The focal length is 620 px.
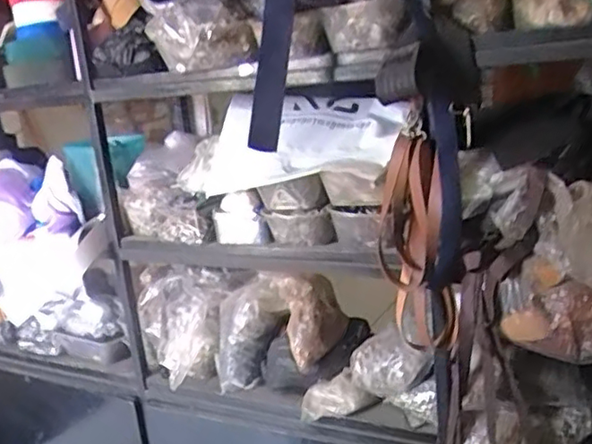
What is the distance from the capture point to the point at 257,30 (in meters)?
0.791

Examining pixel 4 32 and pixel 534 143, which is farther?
pixel 4 32

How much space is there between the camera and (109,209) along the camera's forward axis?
109.4 centimetres

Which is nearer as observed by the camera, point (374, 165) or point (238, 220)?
point (374, 165)

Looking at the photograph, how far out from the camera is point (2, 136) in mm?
1275

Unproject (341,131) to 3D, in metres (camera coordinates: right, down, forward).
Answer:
(0.068, -0.136, 0.917)

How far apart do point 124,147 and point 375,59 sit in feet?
1.823

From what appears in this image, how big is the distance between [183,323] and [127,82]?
0.409 meters

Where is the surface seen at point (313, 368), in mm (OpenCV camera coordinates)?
(28, 240, 1008)

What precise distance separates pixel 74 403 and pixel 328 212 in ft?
2.394

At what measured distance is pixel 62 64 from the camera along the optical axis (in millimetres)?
1051

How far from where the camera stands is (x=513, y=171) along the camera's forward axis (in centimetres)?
72.5

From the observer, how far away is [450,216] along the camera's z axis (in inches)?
29.78

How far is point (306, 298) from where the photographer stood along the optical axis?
1.003 meters

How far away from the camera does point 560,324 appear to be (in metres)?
0.687

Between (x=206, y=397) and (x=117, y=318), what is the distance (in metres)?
0.246

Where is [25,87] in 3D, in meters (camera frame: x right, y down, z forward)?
(-0.473, -0.236, 1.076)

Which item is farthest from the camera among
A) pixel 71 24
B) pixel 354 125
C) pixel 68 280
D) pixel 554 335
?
pixel 68 280

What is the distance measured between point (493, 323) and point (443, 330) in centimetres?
7.2

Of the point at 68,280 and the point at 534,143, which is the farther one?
the point at 68,280

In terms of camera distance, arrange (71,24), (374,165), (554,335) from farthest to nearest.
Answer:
1. (71,24)
2. (374,165)
3. (554,335)

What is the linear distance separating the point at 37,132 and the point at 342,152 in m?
0.674

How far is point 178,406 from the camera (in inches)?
44.21
